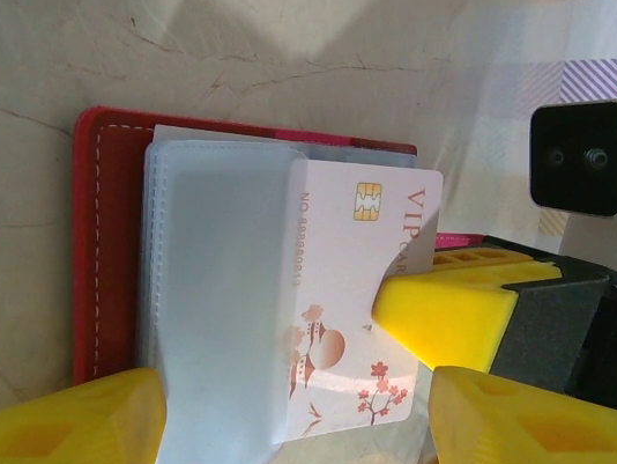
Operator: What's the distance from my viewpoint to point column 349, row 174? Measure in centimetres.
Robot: The depth is 12.8 centimetres.
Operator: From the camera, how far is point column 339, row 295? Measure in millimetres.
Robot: Approximately 137 millimetres.
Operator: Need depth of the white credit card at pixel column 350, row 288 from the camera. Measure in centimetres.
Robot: Around 13.9 centimetres.
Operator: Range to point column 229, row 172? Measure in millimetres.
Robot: Close to 95 millimetres.
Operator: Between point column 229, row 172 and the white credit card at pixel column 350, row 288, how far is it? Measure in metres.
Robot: 0.061 metres or so.
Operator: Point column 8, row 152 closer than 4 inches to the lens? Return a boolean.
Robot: true
